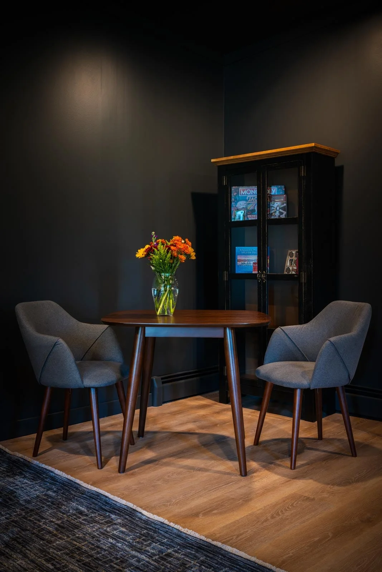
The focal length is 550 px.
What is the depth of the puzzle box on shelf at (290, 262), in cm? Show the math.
Endpoints: (291, 249), (291, 274)
Real size ≈ 18.3 cm
Size in the image = 274 − 249 = 25 px
Depth = focal length × real size / size in the image = 550 × 18.3 / 25 = 402.6 cm
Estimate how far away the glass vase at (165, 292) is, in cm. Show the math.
Endpoints: (165, 273), (165, 315)
Real size ≈ 25.0 cm
Size in the image = 315 − 273 = 42 px
Depth = focal length × real size / size in the image = 550 × 25.0 / 42 = 327.4 cm
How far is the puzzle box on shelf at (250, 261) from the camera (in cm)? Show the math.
Endpoints: (235, 260), (269, 260)
Real size ≈ 26.8 cm
Size in the image = 269 − 235 = 34 px
Depth = focal length × real size / size in the image = 550 × 26.8 / 34 = 433.5 cm
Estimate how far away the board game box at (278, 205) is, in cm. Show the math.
Endpoints: (277, 194), (277, 218)
Real size ≈ 17.7 cm
Size in the image = 218 − 194 = 24 px
Depth = focal length × real size / size in the image = 550 × 17.7 / 24 = 405.6 cm
